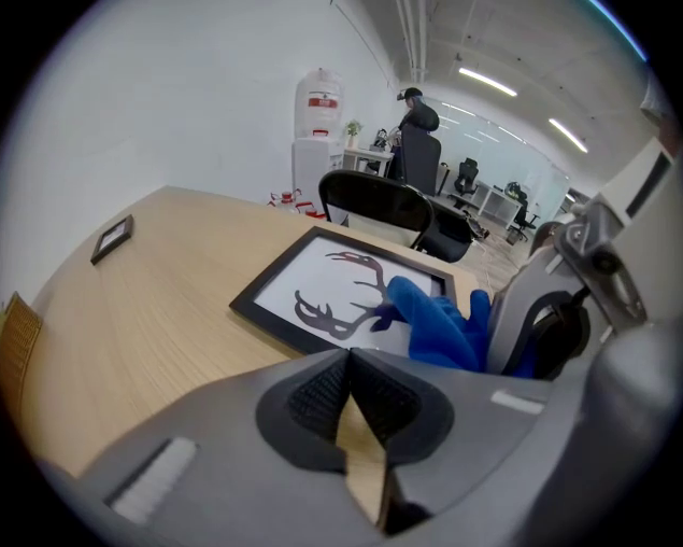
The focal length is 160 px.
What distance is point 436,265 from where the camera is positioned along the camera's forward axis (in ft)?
0.687

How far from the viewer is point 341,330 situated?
0.131 m

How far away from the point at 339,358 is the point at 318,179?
123.9cm

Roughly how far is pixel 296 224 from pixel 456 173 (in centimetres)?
442.4

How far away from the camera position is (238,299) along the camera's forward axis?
133mm

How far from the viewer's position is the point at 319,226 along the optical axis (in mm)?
249

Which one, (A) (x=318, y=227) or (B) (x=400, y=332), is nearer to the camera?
(B) (x=400, y=332)

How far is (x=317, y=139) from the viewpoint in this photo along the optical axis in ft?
2.941

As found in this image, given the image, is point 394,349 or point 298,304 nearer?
point 394,349

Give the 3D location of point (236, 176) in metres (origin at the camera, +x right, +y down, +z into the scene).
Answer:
(-0.561, -0.518, 0.696)

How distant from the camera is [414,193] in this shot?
42.1 cm

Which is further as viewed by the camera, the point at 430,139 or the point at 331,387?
the point at 430,139

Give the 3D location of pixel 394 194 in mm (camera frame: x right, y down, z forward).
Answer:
(160, -241, 450)

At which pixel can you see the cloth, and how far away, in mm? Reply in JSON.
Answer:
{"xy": [443, 326], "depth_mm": 100}

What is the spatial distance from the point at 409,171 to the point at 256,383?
1.073 m

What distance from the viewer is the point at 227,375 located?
3.83 inches

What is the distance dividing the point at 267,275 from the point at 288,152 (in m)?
1.207

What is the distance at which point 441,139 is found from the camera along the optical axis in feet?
8.677
